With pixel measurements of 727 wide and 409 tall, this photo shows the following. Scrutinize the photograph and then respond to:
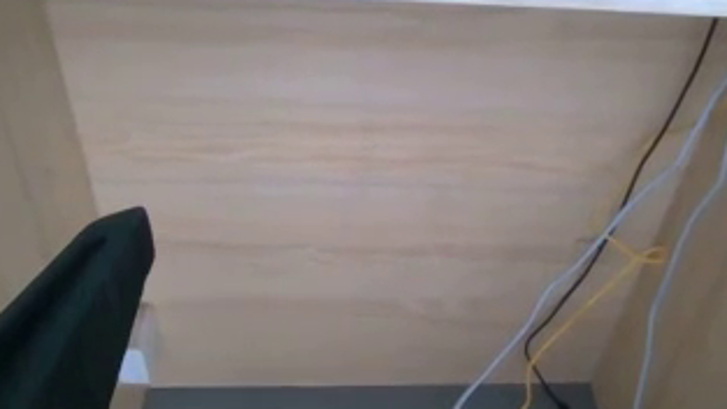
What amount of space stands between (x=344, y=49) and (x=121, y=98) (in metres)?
0.239

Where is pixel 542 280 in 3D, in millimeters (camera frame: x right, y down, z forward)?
(252, 109, 1051)

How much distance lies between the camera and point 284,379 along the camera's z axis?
1180 millimetres

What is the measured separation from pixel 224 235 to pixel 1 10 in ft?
1.289

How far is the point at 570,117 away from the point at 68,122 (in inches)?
21.42

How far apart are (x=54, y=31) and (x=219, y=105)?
0.566 feet

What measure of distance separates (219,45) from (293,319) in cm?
44.4

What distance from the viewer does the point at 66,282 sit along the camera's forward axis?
111 mm

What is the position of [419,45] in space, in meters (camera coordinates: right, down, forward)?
(0.058, -0.161, 0.795)

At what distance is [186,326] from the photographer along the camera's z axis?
107.5 centimetres

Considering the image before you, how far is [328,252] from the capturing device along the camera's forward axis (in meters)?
0.990

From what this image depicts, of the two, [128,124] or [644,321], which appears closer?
[128,124]

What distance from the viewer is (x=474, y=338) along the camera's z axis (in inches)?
44.62

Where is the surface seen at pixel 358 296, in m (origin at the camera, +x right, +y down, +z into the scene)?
(-0.005, 0.132, 1.055)

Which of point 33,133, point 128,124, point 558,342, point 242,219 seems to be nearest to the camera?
point 33,133

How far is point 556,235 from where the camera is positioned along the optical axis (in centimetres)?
99.4

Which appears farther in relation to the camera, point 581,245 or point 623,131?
point 581,245

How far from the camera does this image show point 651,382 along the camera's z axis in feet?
3.266

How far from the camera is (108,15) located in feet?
2.456

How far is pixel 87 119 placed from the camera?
82.4 centimetres

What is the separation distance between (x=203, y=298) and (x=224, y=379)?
198mm

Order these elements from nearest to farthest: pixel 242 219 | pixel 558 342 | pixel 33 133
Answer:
pixel 33 133 < pixel 242 219 < pixel 558 342

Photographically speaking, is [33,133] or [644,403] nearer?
[33,133]
